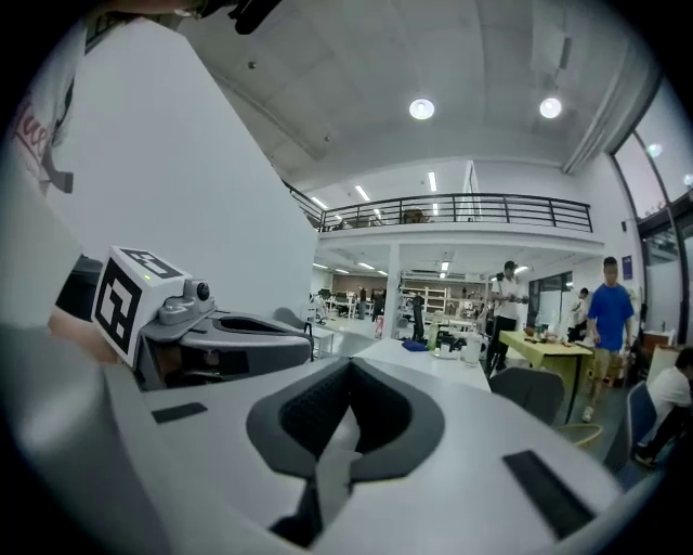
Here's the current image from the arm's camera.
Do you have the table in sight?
yes
